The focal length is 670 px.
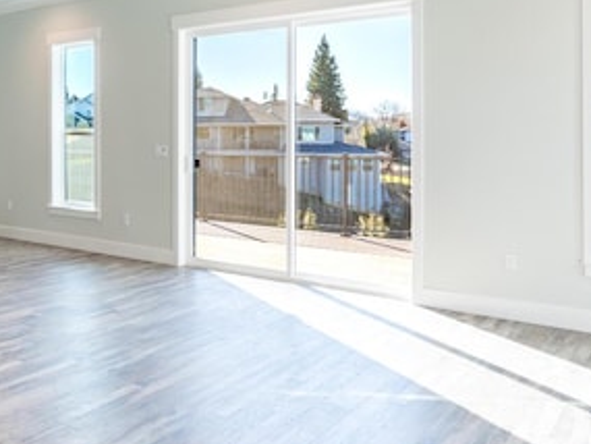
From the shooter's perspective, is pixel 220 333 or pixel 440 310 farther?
pixel 440 310

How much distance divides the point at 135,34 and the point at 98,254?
2.32 m

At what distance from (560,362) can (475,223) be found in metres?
1.20

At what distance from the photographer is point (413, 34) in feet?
16.8

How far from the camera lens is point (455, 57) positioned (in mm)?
4971

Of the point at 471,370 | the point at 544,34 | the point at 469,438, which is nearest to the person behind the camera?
the point at 469,438

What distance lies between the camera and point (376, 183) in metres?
5.54

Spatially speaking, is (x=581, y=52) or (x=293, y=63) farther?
(x=293, y=63)

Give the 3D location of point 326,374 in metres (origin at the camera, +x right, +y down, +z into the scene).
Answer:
(0.14, 0.80, 3.73)

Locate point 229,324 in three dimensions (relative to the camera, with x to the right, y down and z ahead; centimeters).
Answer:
(-46, 68, 456)

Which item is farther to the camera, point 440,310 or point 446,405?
point 440,310

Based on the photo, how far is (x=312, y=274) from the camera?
590 centimetres

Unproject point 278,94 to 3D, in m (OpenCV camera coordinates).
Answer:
(-0.16, -1.12, 5.86)

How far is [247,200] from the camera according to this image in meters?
6.18

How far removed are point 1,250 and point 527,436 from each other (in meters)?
5.67

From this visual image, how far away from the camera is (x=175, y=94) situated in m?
6.29

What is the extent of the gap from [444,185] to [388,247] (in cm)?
73

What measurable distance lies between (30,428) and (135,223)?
3.96 m

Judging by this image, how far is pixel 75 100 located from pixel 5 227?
1876 mm

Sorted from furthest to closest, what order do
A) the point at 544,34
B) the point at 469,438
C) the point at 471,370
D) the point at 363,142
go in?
1. the point at 363,142
2. the point at 544,34
3. the point at 471,370
4. the point at 469,438

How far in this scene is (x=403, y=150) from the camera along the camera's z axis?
537 cm

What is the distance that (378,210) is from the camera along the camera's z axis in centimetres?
557

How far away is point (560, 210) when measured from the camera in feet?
15.6
